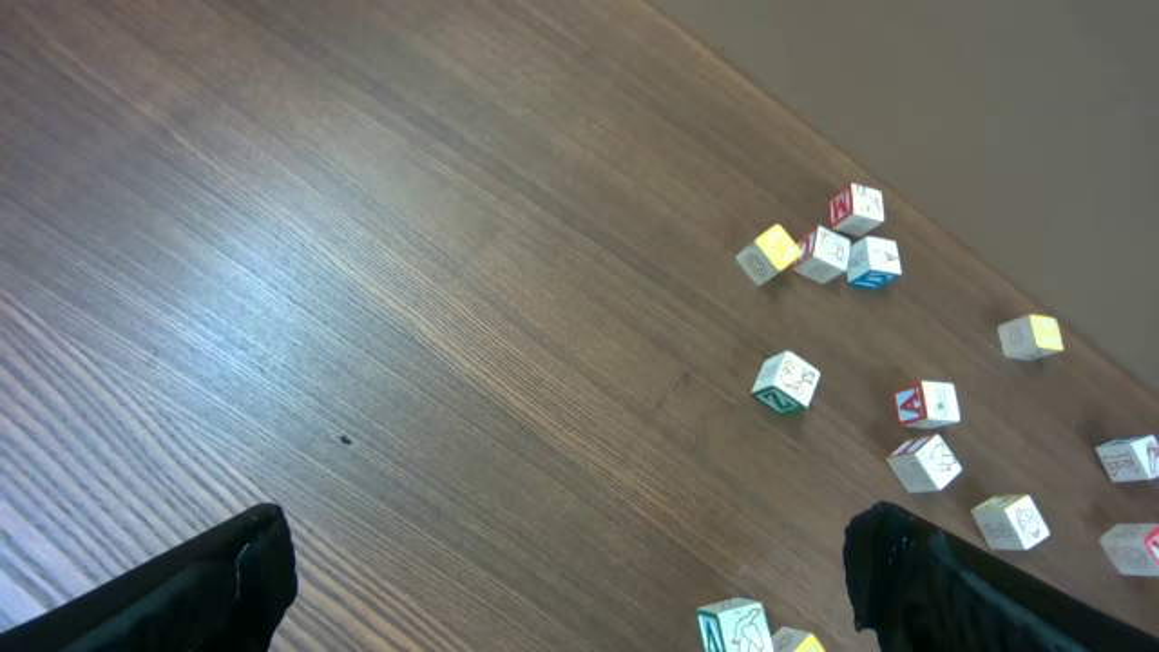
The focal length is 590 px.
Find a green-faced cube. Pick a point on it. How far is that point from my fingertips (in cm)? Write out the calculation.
Where the fingertips would meet: at (573, 535), depth: about 9.5 cm
Green-faced cube: at (790, 377), depth: about 40.5 cm
Forward = object depth - fingertip depth = 40.5 - 9.5 = 31.0 cm
Right of the fingertips: about 14.6 cm
Down from the fingertips: about 0.1 cm
Straight-line distance = sqrt(forward^2 + right^2 + down^2) = sqrt(31.0^2 + 14.6^2 + 0.1^2) = 34.3 cm
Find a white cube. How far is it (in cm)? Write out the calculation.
Location: (1007, 517)
Opposite edges: (984, 536), (1036, 511)
Apparent span = sqrt((1036 - 984)^2 + (536 - 511)^2) = 58 px
Real span: about 3.9 cm
Distance = focal length * real span / apparent span = 590 * 3.9 / 58 = 39.7 cm
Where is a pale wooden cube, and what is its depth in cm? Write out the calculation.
Location: (734, 623)
Opposite edges: (700, 626), (767, 623)
Apparent span = sqrt((767 - 700)^2 + (626 - 623)^2) = 67 px
Real span: about 3.9 cm
Distance = focal length * real span / apparent span = 590 * 3.9 / 67 = 34.3 cm
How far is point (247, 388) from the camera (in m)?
0.34
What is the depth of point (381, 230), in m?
0.39
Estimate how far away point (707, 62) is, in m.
0.54
